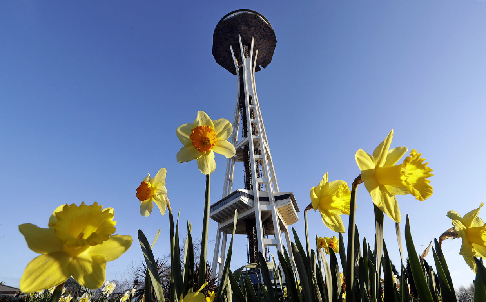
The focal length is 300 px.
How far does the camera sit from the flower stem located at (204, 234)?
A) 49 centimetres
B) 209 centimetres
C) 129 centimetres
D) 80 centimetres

A)

